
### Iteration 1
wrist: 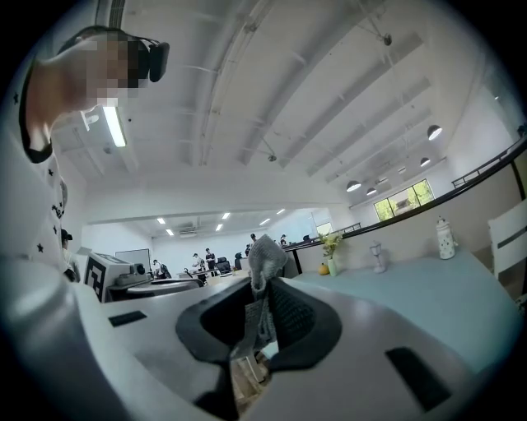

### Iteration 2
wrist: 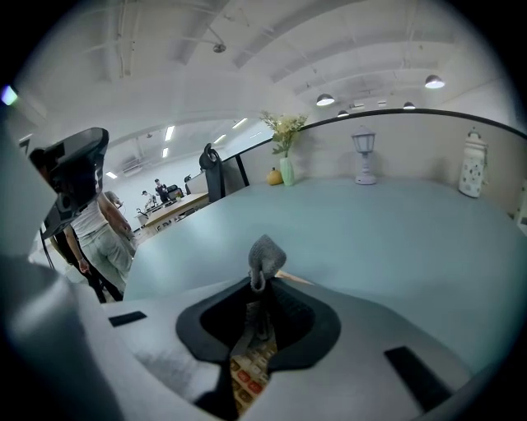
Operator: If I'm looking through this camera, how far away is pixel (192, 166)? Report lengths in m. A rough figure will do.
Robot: The camera is 4.7 metres from pixel (192, 166).
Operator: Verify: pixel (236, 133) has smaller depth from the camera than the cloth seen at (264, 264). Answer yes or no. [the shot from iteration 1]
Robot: no
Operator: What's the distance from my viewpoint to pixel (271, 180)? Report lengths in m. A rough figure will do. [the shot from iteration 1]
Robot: Around 3.8 metres.
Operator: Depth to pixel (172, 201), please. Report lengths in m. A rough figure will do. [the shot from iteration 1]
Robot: I'd estimate 2.3 metres.
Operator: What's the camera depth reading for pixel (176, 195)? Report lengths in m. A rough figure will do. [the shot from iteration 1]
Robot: Its depth is about 2.4 metres.
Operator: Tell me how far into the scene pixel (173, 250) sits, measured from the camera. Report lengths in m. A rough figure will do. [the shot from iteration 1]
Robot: About 4.4 metres.
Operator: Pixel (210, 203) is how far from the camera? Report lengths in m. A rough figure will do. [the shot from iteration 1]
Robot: The camera is 2.7 metres from pixel (210, 203).
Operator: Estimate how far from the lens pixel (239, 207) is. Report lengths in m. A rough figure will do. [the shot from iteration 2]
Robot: Approximately 0.5 metres.
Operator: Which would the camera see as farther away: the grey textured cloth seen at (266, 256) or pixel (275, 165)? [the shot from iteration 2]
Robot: Pixel (275, 165) is deeper.
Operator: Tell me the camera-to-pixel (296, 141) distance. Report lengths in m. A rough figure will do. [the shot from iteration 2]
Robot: It's roughly 0.5 metres from the lens.
